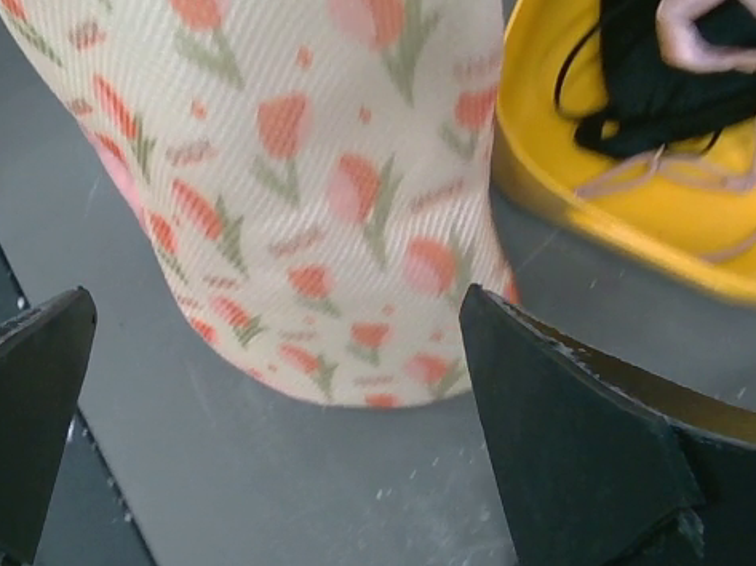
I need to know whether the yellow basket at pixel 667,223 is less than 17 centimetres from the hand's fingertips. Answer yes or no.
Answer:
No
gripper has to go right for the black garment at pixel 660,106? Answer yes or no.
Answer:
Yes
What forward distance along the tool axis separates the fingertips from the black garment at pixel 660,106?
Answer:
17.8 centimetres along the approach axis.
